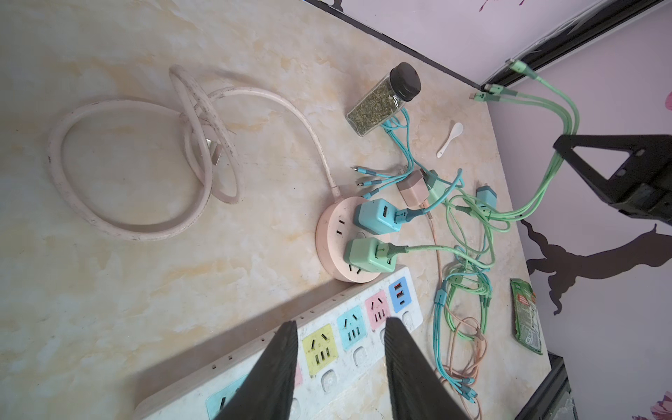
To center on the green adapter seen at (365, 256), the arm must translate right.
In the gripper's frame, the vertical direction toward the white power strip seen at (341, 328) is down.
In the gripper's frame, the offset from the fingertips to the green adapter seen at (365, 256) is 29 mm to the right, 70 mm down and 131 mm forward.
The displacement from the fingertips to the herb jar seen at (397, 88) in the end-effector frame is 74 mm to the right, 73 mm up and 251 mm forward.
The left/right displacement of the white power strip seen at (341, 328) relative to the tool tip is 4 mm to the right.
